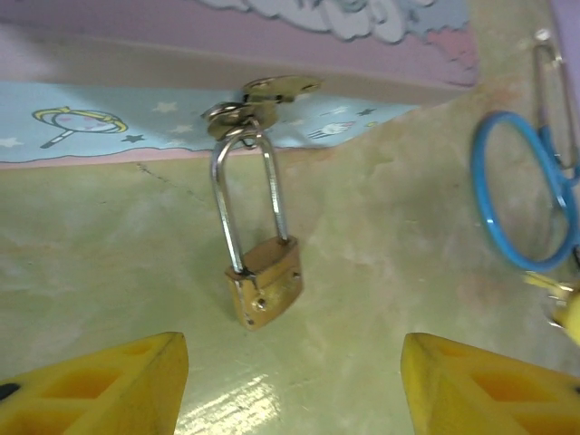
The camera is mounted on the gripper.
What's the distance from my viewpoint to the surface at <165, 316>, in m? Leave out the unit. 0.123
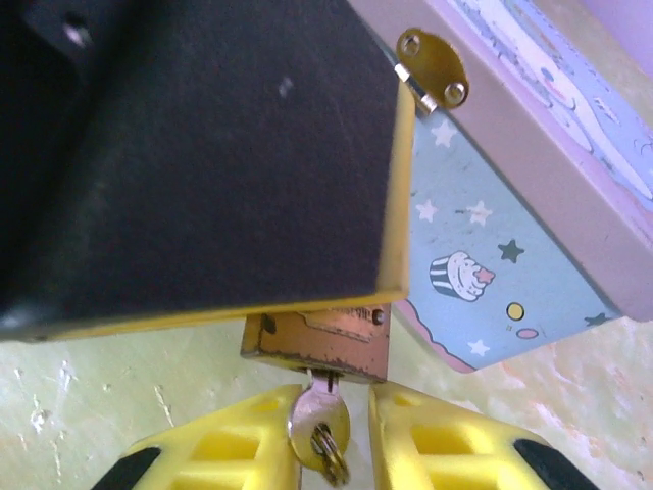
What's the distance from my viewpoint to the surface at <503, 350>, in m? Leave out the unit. 0.139
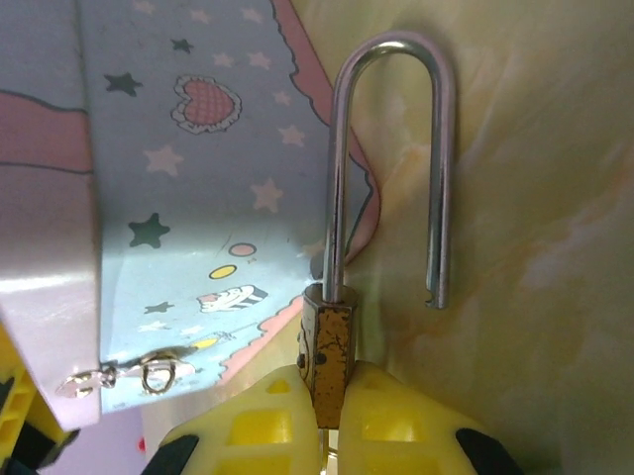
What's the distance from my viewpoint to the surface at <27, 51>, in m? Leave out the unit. 0.072
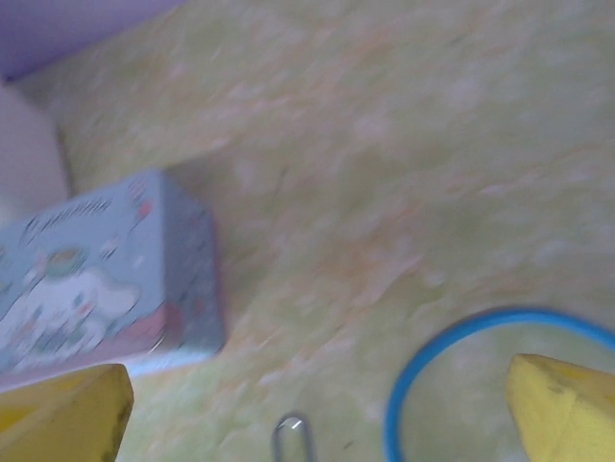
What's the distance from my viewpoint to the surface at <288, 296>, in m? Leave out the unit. 0.280
